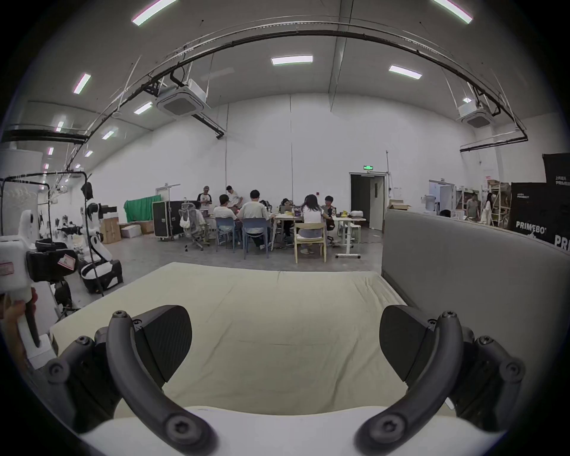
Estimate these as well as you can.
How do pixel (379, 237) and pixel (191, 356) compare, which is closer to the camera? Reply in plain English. From the camera's viewpoint, the closer of pixel (379, 237) and pixel (191, 356) is pixel (191, 356).
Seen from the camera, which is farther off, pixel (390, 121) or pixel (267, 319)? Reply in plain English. From the camera's viewpoint, the farther of pixel (390, 121) and pixel (267, 319) is pixel (390, 121).
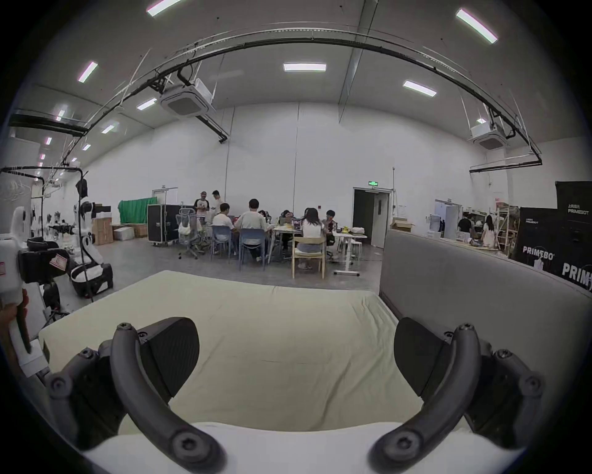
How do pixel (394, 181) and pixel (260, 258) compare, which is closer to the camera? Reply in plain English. From the camera's viewpoint, the closer of pixel (394, 181) and pixel (260, 258) is pixel (260, 258).
